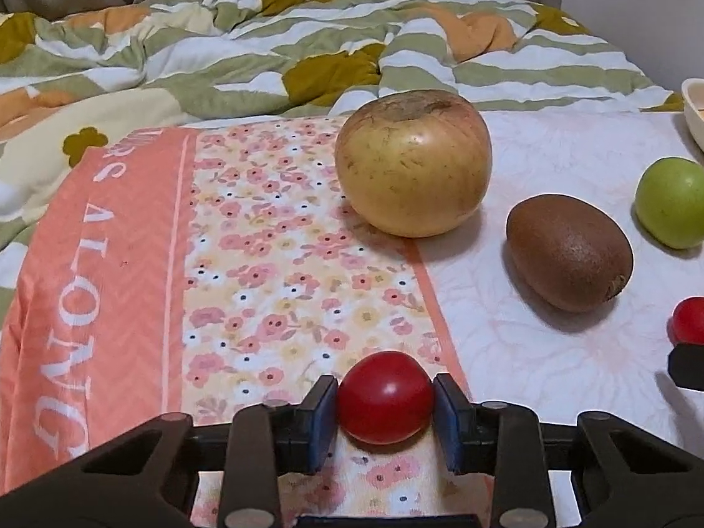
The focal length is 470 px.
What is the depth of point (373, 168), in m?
0.186
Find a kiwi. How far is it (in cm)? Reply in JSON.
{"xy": [568, 254], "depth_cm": 17.9}
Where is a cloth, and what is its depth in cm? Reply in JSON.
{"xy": [275, 246], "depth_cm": 21.3}
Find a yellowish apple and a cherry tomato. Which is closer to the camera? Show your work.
Yellowish apple: pixel (414, 161), depth ≈ 18.4 cm
Cherry tomato: pixel (385, 398), depth ≈ 14.0 cm
Depths: 14.0 < 18.4
Closer: cherry tomato
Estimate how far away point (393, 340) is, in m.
0.187
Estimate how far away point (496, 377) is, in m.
0.180
